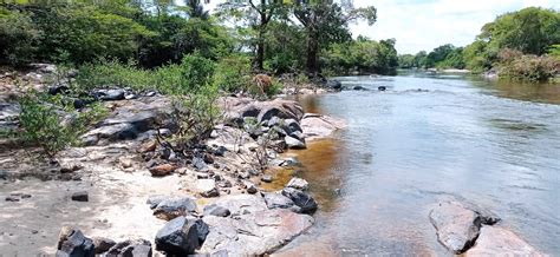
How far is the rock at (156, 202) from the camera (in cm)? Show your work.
Opposite edges: (150, 208), (165, 195)
True span ≈ 30.0 cm
Span in pixels = √((165 − 150)² + (208 − 195)²) = 20 px
Focal length ≈ 480 px
Depth = focal length × true span / span in pixels = 480 × 30.0 / 20 = 720.0 cm
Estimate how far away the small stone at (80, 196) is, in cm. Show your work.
Opposite edges: (70, 196), (88, 196)
True span ≈ 26.4 cm
Span in pixels = 88 − 70 = 18 px
Depth = focal length × true span / span in pixels = 480 × 26.4 / 18 = 704.0 cm
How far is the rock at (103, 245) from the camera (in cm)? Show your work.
Opposite edges: (94, 243), (116, 243)
True span ≈ 25.4 cm
Span in pixels = 116 − 94 = 22 px
Depth = focal length × true span / span in pixels = 480 × 25.4 / 22 = 554.2 cm
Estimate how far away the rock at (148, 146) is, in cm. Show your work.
Opposite edges: (138, 151), (157, 143)
True span ≈ 43.2 cm
Span in pixels = √((157 − 138)² + (151 − 143)²) = 21 px
Depth = focal length × true span / span in pixels = 480 × 43.2 / 21 = 987.4 cm
